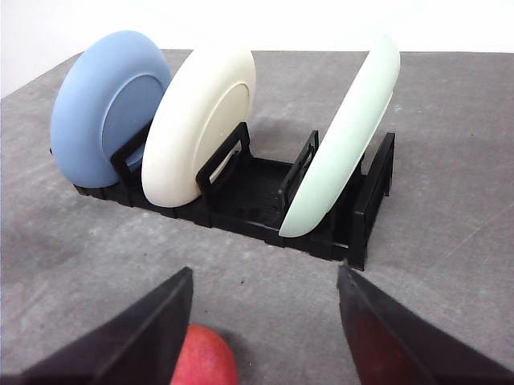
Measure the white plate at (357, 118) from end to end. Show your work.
Real size ~ 16.6 cm
Opposite edges: (297, 235), (395, 45)
Size in pixels = sqrt((395 - 297)**2 + (235 - 45)**2) = 214 px
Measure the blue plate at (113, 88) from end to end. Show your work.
Real size ~ 18.6 cm
Opposite edges: (66, 175), (143, 35)
Size in pixels = sqrt((143 - 66)**2 + (175 - 35)**2) = 160 px
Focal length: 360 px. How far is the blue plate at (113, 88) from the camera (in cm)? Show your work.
Distance = focal length * real size / size in pixels = 360 * 18.6 / 160 = 41.9 cm
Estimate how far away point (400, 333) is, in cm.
8.2
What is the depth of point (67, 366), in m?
0.069
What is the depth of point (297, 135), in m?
0.530
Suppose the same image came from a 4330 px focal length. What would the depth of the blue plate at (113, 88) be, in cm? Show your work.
Distance = focal length * real size / size in pixels = 4330 * 18.6 / 160 = 503.4 cm
